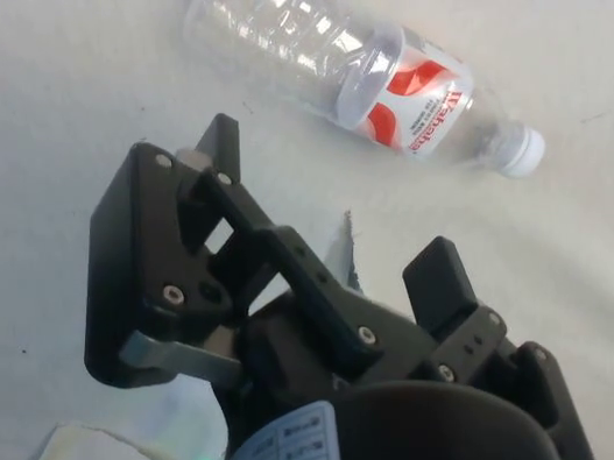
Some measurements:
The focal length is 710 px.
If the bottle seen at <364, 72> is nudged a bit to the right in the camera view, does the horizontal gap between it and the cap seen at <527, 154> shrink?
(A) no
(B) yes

(B)

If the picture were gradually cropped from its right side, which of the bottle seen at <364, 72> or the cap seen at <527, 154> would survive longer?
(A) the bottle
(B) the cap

(A)

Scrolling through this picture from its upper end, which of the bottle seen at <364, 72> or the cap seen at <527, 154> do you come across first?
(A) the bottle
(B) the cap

(A)

